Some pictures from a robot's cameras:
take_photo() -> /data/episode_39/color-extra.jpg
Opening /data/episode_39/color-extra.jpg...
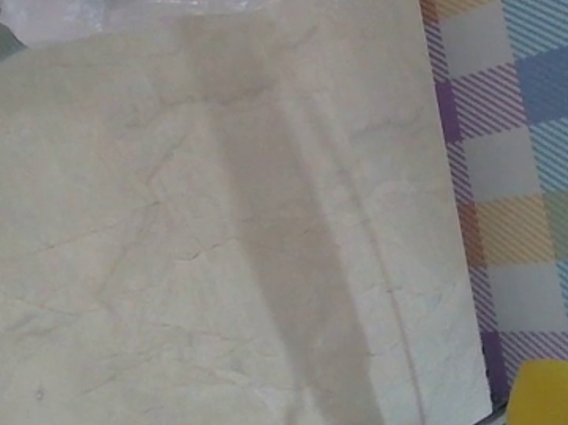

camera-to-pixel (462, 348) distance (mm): 789
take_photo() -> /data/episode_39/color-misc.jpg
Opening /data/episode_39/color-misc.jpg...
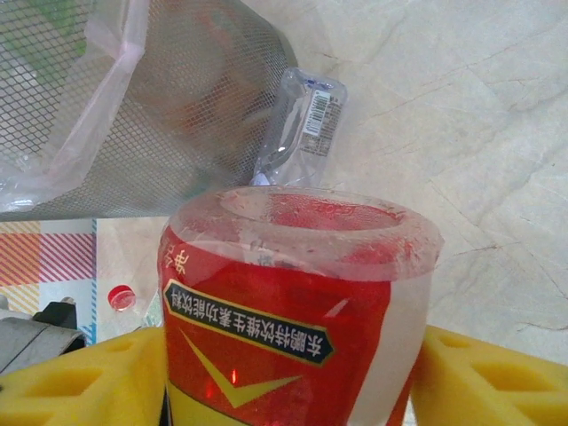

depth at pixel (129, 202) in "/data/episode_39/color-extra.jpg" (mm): 450
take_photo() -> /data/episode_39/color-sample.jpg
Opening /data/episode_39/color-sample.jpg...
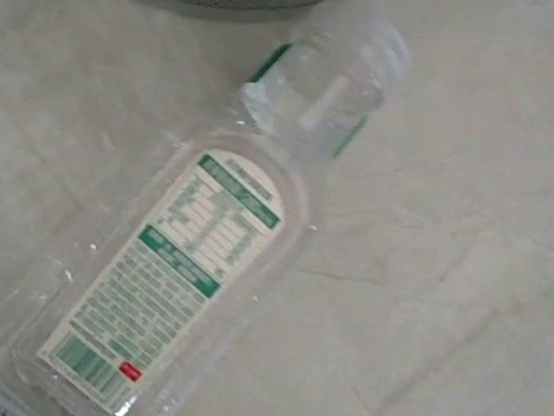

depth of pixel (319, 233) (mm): 257
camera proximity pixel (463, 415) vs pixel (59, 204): pixel (59, 204)
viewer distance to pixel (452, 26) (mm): 273
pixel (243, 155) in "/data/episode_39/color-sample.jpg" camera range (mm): 191
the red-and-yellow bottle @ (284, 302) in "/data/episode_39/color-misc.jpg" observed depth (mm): 66
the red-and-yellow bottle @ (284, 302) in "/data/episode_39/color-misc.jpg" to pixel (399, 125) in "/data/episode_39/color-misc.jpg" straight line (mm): 222
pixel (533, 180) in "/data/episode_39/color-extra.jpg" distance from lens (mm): 851
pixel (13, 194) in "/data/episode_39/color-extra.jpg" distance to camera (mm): 383
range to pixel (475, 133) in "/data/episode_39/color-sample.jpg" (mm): 274
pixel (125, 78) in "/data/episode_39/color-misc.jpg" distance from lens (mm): 183
